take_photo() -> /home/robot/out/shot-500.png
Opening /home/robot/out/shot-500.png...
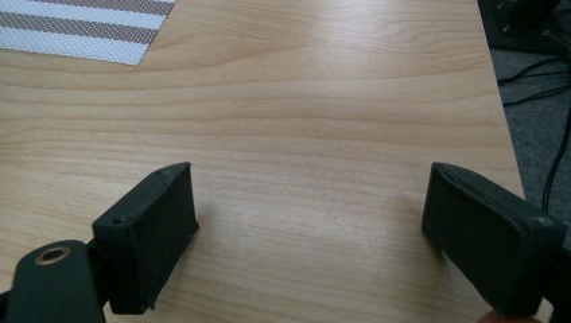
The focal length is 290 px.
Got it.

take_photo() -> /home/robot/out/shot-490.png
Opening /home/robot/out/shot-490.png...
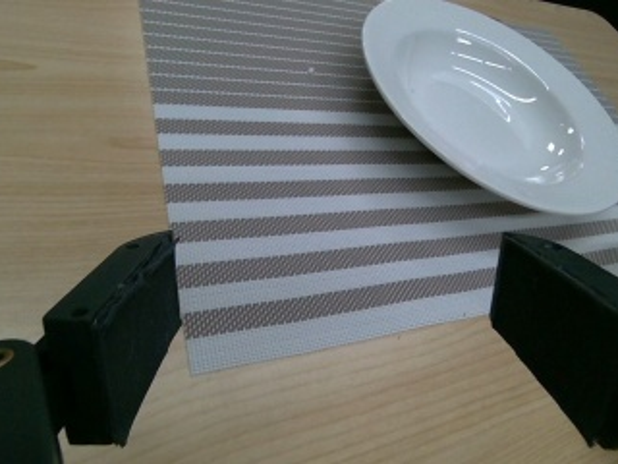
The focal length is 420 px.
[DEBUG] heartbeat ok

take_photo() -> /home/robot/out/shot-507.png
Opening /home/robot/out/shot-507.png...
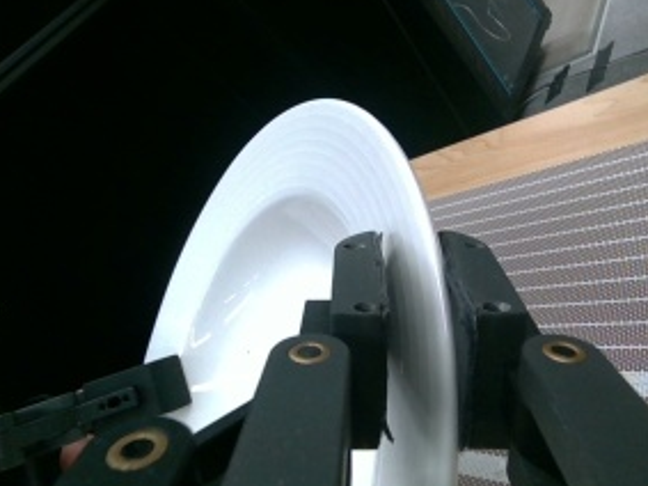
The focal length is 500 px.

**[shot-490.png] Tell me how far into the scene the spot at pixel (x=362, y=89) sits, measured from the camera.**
30.4 cm

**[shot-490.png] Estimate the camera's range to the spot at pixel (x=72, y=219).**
17.9 cm

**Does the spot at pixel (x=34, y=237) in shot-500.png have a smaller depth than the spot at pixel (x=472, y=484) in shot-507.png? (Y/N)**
Y

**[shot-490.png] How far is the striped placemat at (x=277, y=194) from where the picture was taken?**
22.5 cm

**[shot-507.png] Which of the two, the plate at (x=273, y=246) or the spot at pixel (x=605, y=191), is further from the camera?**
The spot at pixel (x=605, y=191)

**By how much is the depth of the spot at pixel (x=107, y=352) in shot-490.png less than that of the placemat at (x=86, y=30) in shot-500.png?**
8.6 cm

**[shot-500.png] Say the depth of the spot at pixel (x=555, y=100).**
112.5 cm

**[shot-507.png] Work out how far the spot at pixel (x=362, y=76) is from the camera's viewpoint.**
139.1 cm

